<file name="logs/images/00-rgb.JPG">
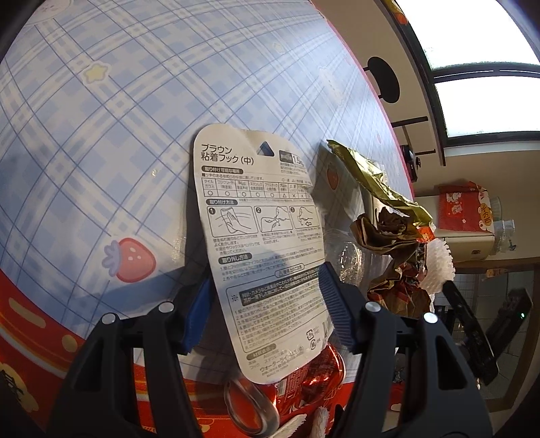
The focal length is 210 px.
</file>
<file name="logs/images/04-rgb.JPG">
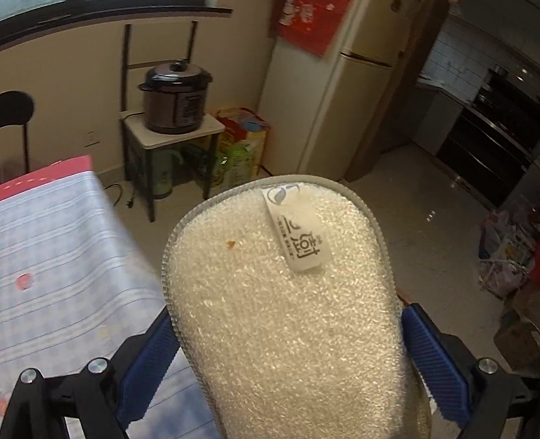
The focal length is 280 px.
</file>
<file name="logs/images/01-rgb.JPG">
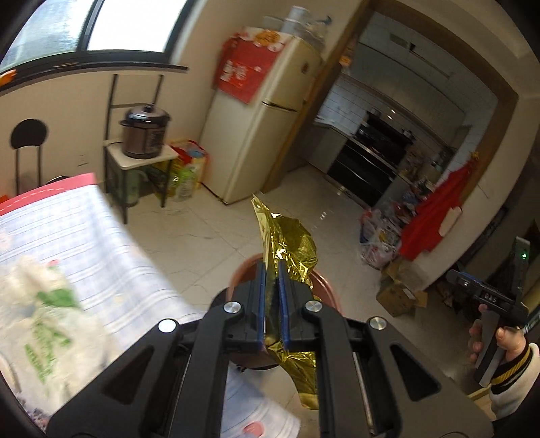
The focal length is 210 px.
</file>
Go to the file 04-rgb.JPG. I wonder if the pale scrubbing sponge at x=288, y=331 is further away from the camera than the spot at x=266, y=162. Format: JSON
{"estimate": false}
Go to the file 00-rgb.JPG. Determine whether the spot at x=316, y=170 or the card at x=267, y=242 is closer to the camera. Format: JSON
{"estimate": "card at x=267, y=242"}
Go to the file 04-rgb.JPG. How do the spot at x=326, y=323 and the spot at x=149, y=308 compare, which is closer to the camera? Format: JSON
{"estimate": "spot at x=326, y=323"}
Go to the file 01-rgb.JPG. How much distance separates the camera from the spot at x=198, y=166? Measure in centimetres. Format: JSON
{"estimate_cm": 144.2}
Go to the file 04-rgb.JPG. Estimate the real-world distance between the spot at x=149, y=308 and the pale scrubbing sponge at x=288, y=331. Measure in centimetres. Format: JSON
{"estimate_cm": 20.8}
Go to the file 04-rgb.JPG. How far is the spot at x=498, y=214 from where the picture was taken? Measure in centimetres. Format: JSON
{"estimate_cm": 184.3}
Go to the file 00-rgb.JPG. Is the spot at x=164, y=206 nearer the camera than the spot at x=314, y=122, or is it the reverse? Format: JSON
{"estimate": "spot at x=164, y=206"}
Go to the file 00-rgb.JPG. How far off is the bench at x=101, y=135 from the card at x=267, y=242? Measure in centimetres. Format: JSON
{"estimate_cm": 13.1}
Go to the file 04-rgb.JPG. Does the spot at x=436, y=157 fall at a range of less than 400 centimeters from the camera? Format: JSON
{"estimate": true}
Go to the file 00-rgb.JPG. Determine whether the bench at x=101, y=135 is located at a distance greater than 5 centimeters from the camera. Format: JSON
{"estimate": true}
